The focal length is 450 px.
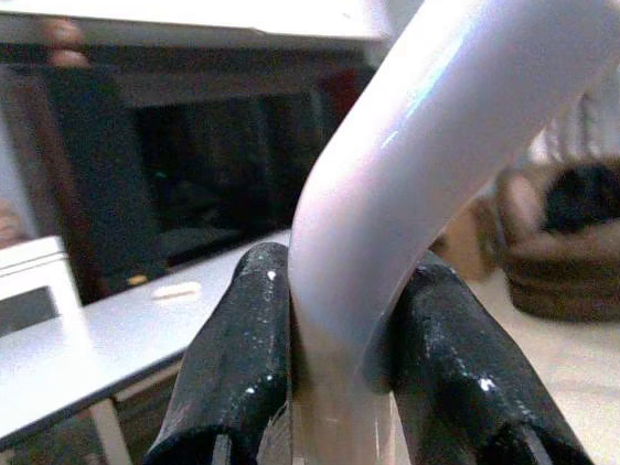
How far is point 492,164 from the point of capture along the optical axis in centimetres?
6.2

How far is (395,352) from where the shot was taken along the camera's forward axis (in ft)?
0.248

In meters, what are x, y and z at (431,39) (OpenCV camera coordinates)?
(0.017, -0.026, 0.061)

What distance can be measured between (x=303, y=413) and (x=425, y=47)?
6.3 cm

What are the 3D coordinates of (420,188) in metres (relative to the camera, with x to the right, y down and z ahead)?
(0.015, -0.006, 0.062)

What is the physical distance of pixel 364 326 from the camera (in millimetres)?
69

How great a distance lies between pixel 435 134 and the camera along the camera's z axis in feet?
0.198

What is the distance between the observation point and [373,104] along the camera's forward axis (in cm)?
6.5

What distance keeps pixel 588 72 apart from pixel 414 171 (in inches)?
1.04

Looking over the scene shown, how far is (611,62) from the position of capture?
0.200 feet

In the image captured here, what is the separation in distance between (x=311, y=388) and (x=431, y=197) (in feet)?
0.124

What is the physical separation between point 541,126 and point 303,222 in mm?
36

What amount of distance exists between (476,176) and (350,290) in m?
0.024

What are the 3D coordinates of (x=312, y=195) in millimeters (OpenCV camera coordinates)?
(0, -6, 68)

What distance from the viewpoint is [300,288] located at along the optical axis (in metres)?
0.070

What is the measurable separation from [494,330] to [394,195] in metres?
0.024

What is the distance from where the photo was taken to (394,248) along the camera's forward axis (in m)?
0.064

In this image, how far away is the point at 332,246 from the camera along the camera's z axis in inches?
2.61
